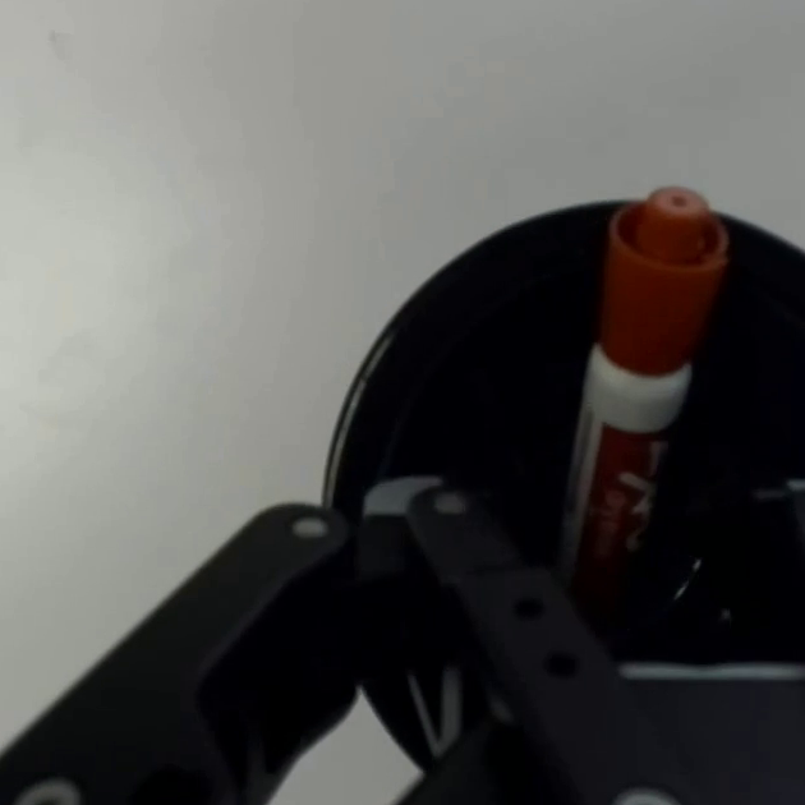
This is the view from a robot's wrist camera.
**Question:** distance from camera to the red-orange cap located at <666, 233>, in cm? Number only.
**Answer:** 13.7

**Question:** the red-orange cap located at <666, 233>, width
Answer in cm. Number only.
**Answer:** 1.7

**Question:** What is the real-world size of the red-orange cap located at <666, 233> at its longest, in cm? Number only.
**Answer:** 3.0

